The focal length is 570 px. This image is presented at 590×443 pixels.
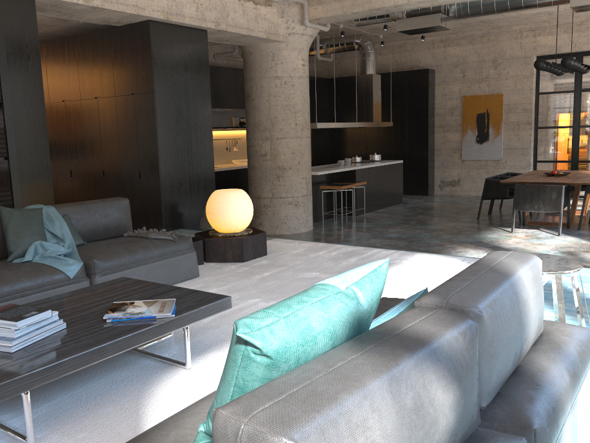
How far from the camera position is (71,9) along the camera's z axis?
239 inches

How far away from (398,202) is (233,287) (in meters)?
8.69

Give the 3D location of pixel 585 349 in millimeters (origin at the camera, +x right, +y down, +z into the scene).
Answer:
(1099, 485, 2188)

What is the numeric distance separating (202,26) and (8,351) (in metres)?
5.83

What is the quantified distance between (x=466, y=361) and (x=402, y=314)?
8.3 inches

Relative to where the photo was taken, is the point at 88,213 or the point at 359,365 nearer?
the point at 359,365

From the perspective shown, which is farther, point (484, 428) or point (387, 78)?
point (387, 78)

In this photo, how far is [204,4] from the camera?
7292 mm

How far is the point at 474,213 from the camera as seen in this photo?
10996mm

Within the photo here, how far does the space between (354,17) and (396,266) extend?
507cm

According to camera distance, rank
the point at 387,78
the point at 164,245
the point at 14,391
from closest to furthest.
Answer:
the point at 14,391
the point at 164,245
the point at 387,78

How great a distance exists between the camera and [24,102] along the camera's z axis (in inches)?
216

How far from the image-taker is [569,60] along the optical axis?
28.6 feet

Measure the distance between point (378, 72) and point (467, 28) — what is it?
2.62 meters

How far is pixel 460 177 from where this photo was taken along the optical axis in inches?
547

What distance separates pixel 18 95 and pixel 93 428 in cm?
415

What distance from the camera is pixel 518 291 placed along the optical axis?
6.30 feet

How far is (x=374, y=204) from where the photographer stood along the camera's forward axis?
1166 cm

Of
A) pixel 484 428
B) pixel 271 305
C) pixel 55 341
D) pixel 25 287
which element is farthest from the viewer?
pixel 25 287

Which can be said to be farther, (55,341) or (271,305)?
(55,341)

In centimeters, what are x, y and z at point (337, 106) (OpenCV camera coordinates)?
(112, -303, 1506)

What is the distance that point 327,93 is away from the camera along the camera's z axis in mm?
15113

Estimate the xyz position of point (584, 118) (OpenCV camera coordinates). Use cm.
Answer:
(623, -221, 1245)
